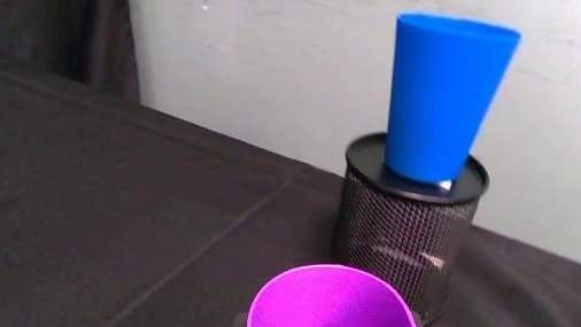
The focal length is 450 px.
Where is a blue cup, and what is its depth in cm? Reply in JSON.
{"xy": [450, 62], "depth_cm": 21.3}
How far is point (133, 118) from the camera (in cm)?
51.6
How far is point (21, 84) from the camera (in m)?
0.569
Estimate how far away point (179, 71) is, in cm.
88.9
